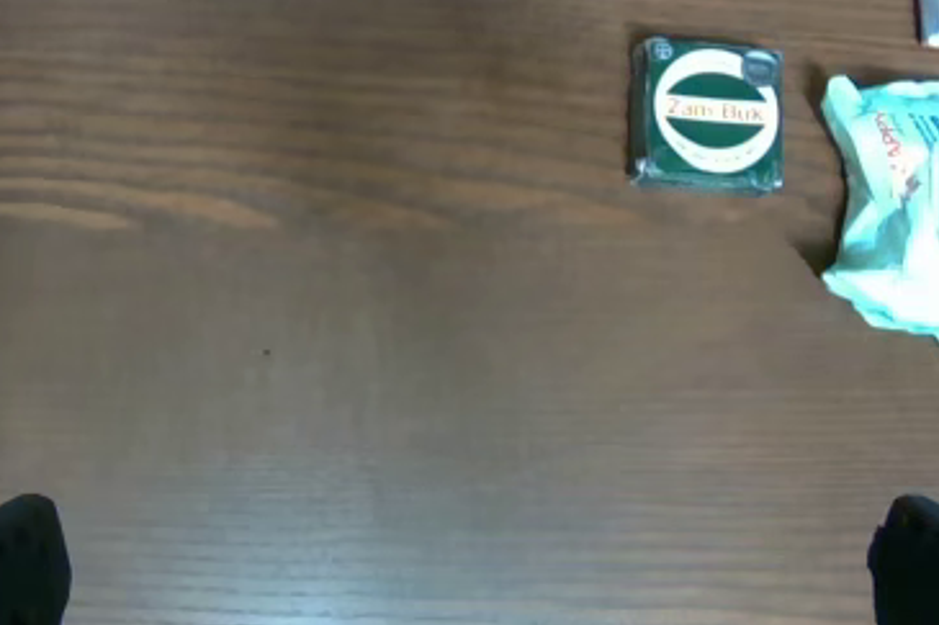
- Distance between end-effector fingertips and the teal packet @ [899, 122]?
1. 8.1 inches
2. 4.8 inches
3. 2.8 inches
4. 13.7 inches
- 4
